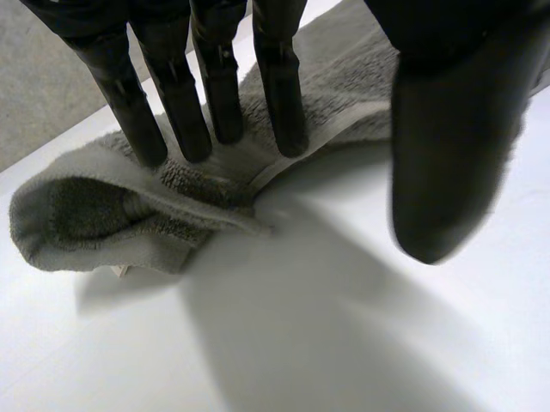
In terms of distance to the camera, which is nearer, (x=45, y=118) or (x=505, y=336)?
(x=505, y=336)

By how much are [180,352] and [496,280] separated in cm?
19.5

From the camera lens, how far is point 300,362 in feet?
0.620

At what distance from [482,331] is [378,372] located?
5.8cm

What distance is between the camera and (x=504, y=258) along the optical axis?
195mm

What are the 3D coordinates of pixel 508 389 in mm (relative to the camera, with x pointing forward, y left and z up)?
(156, -108, -84)

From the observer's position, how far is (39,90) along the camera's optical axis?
57.3 cm

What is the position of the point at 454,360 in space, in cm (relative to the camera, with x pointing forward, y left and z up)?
(16.8, -9.0, -7.7)

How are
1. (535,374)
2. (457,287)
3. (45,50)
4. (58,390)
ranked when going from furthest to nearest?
(45,50) > (58,390) > (457,287) > (535,374)

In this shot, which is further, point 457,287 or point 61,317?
point 61,317

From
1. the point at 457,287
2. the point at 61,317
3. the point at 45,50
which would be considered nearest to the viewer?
the point at 457,287

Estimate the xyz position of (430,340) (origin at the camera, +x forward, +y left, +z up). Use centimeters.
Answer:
(17.7, -8.2, -7.0)

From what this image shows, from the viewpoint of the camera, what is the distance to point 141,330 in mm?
236

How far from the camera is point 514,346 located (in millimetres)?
166

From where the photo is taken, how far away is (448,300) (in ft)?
0.614

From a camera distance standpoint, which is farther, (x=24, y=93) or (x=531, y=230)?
(x=24, y=93)

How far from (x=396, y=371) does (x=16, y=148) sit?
691mm

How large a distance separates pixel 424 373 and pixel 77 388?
0.714ft

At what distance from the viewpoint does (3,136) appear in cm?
57.1

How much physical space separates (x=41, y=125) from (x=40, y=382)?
0.514 metres

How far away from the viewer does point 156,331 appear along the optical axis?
23.1cm

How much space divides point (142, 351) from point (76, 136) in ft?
1.578

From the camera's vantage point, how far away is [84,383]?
22.4cm
